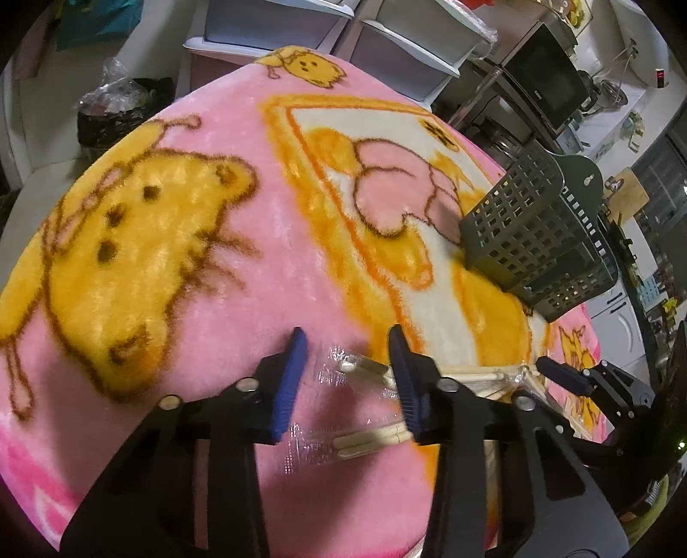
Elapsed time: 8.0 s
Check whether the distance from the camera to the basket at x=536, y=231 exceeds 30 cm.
nope

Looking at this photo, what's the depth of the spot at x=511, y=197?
Roughly 19.1 cm.

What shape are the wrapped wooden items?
They are long, thin sticks.

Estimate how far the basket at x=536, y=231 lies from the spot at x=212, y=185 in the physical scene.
Best guess: 24.2 cm.

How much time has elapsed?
8.0 s

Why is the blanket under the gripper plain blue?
It isn't; it's mostly pink with yellow cartoon animals.

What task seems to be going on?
The gripper seems to be picking up clear-wrapped chopsticks, perhaps to put them in the basket.

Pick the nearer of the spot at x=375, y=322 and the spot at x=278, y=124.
The spot at x=375, y=322 is the nearer one.

